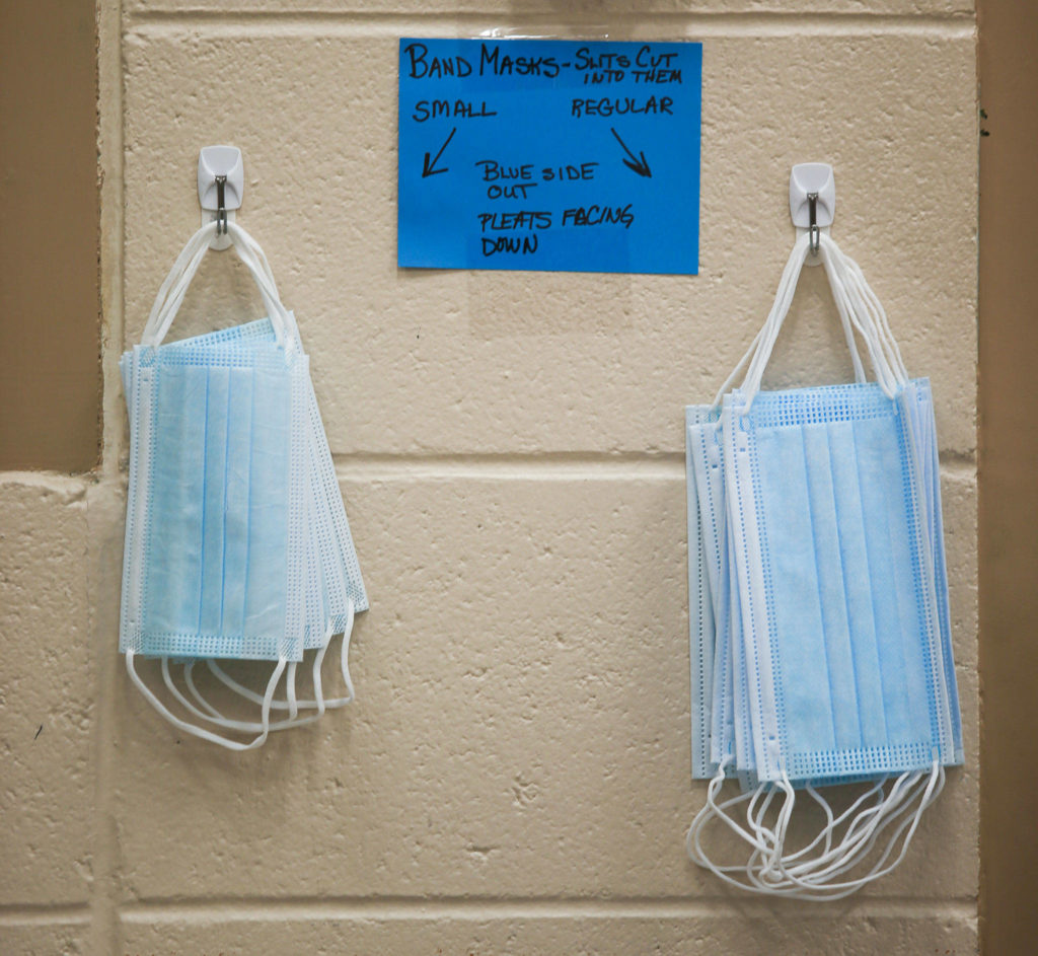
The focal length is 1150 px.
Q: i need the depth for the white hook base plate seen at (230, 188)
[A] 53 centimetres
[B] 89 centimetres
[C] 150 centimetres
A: [A] 53 centimetres
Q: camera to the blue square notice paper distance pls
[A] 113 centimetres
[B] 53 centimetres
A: [B] 53 centimetres
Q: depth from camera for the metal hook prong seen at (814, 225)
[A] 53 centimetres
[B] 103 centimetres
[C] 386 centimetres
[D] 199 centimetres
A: [A] 53 centimetres
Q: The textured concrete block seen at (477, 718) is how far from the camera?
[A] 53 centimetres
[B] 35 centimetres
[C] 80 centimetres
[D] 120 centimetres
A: [A] 53 centimetres
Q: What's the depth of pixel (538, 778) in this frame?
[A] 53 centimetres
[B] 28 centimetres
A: [A] 53 centimetres
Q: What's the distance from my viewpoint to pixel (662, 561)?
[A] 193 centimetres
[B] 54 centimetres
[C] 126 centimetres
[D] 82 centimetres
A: [B] 54 centimetres
